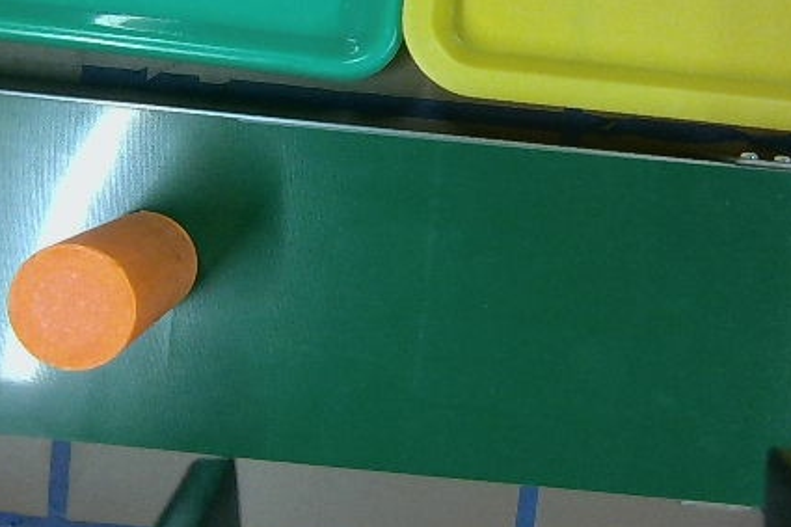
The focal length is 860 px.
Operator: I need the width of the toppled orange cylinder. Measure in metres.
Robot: 0.042 metres
